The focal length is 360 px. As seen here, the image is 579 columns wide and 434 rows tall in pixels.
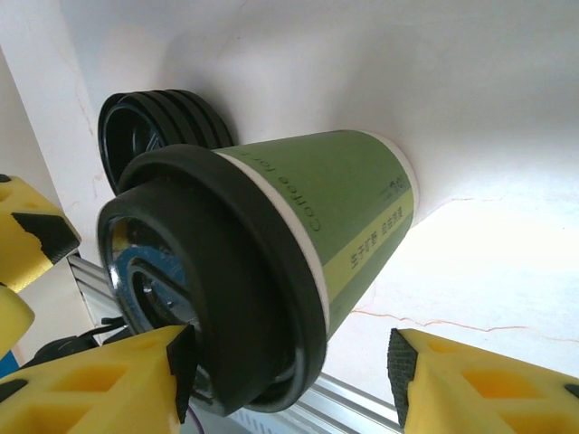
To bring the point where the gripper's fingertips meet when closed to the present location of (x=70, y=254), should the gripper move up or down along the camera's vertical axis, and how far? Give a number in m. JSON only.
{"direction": "down", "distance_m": 0.034}

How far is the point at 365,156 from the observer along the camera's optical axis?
5.50 inches

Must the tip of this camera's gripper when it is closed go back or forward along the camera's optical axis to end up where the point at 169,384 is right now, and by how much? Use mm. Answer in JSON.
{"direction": "back", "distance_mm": 17}

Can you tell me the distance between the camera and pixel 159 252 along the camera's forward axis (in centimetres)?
9.1

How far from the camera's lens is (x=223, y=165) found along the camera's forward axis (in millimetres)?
88

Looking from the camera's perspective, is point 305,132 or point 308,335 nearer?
point 308,335

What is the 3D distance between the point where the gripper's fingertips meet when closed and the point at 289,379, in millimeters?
10

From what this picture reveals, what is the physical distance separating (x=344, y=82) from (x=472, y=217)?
86 mm

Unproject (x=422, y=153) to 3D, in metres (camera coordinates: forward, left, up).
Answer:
(0.160, -0.061, 0.029)

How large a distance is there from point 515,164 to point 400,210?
47mm

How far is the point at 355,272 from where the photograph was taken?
111 millimetres

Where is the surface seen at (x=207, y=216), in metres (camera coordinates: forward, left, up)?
(0.084, 0.019, 0.000)

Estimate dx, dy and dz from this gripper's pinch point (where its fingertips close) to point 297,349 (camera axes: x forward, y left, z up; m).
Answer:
(-0.006, -0.001, 0.001)

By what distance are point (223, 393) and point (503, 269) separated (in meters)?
0.132

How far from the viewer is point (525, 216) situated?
142 millimetres

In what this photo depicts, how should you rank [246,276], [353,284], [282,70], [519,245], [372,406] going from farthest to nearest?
1. [372,406]
2. [282,70]
3. [519,245]
4. [353,284]
5. [246,276]

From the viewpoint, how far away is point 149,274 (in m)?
0.097

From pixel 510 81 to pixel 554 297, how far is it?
0.089m

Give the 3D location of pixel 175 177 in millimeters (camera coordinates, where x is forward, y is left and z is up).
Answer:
(93, 29, 10)

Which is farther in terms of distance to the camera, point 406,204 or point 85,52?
point 85,52

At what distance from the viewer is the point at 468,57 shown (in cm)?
13.5

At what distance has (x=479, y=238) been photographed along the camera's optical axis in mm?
156

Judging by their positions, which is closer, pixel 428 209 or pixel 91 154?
pixel 428 209

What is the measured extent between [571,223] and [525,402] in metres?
0.104

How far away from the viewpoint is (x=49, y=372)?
67 mm

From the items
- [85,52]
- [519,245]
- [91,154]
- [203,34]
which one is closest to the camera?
[519,245]

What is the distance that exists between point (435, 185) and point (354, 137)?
0.045 meters
